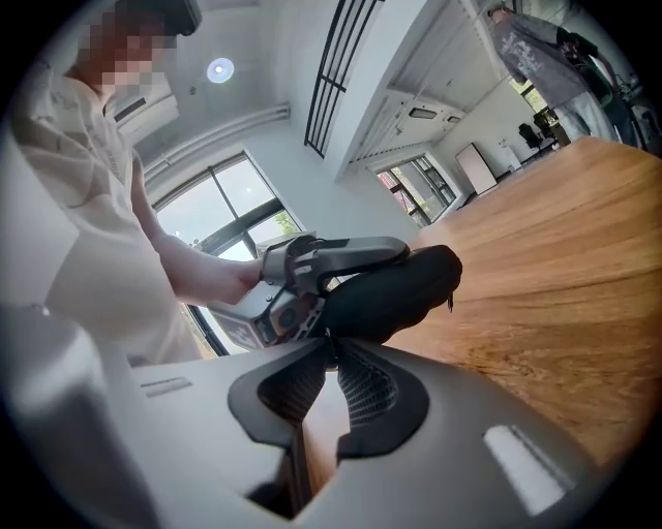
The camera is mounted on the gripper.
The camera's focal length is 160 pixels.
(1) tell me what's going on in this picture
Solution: a person in a white shirt is using a grey handheld gripper on a soft black pouch by a wooden table, with someone else standing in the background of a bright room.
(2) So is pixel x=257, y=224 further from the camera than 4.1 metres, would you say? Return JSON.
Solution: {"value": false}
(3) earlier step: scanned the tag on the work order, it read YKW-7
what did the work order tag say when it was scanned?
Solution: the tag read YKW-7.
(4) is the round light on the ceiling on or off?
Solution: the round ceiling light is on.
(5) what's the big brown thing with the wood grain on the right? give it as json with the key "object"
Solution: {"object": "table"}
